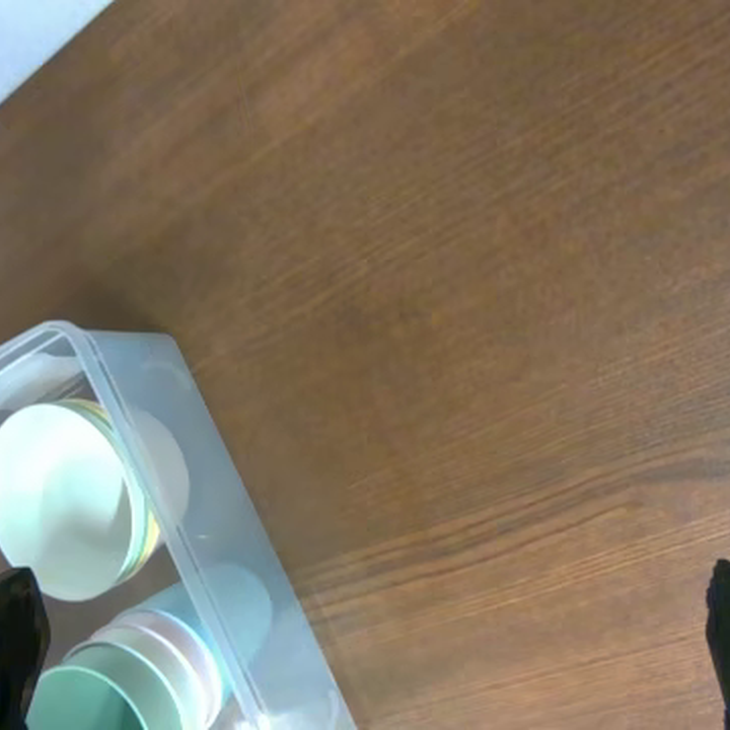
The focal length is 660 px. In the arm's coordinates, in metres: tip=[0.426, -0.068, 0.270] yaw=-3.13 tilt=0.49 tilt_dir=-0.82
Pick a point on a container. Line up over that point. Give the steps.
Container: at (112, 368)
Spot straight below the gripper: (541, 393)
Offset right in the picture ≈ -0.219 m
Offset up in the picture ≈ 0.014 m
Picture right, in the arm's axes = (cos(yaw), sin(yaw)) = (cos(-3.13), sin(-3.13)) = (-1.000, -0.012)
Picture up, in the arm's axes = (-sin(yaw), cos(yaw)) = (0.012, -1.000)
Move = offset right · picture right + offset up · picture up = -0.219 · (-1.000, -0.012) + 0.014 · (0.012, -1.000) = (0.219, -0.011) m
Target = tip + move = (0.426, -0.068) + (0.219, -0.011) = (0.645, -0.079) m
Distance to move = √(0.219² + (-0.011)²) = 0.219 m
Lined up before moving (within 0.02 m)? 0.219 ≥ 0.02, so no
